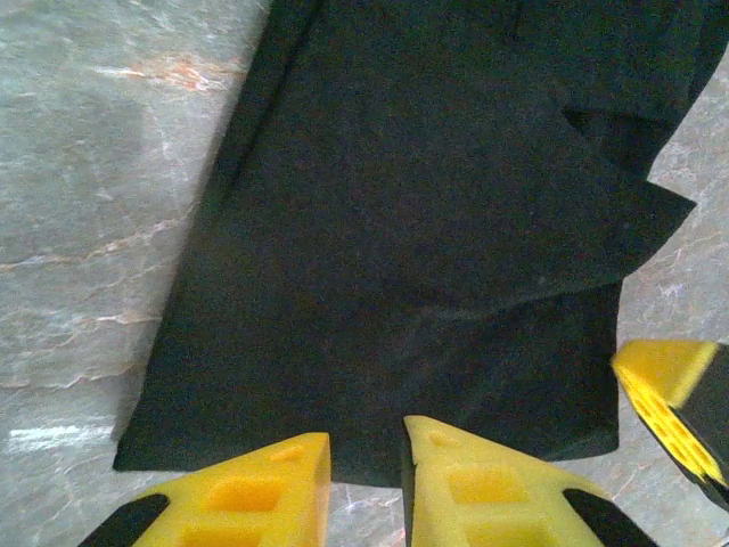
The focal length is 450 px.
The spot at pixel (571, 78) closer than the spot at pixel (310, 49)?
No.
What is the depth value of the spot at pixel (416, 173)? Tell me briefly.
19.2 cm, roughly.
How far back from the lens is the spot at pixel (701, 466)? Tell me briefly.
19.8 cm or so.
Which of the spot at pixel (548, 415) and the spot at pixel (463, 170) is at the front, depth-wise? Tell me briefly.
The spot at pixel (463, 170) is closest.
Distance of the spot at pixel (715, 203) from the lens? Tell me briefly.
I'd estimate 34.7 cm.
